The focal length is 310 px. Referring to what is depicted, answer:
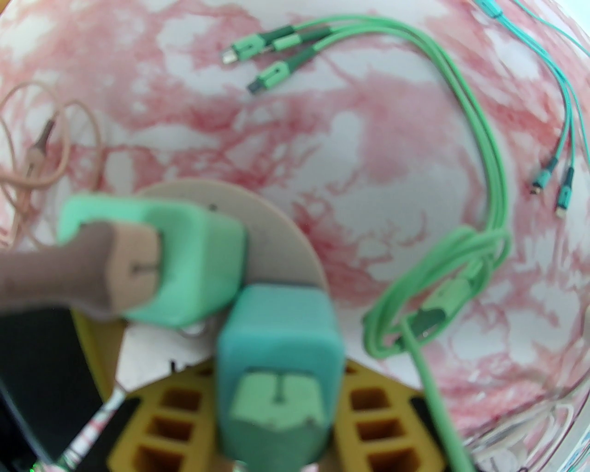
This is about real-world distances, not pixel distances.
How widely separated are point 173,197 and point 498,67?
195 millimetres

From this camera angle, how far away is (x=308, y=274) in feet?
0.33

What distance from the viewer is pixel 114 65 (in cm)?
14.0

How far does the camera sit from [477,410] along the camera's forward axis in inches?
4.86

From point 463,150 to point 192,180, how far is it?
12.7 cm

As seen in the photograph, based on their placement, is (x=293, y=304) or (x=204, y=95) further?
(x=204, y=95)

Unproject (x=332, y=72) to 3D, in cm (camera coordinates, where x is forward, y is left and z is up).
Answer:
(13.3, -2.7, 7.3)

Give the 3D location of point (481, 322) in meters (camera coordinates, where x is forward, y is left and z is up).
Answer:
(0.126, -0.107, -0.052)

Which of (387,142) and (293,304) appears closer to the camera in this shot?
(293,304)

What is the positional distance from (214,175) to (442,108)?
11.7cm

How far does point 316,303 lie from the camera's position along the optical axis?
0.08 metres

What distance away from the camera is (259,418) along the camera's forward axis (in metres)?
0.05

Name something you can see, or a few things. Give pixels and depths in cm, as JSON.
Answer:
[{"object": "teal plug", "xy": [276, 332], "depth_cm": 5.9}]

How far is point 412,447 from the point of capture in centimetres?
4.2

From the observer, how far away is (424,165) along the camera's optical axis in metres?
0.13

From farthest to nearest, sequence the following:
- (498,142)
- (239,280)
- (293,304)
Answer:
1. (498,142)
2. (239,280)
3. (293,304)

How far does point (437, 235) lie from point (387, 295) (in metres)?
0.05

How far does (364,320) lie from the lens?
4.47 inches
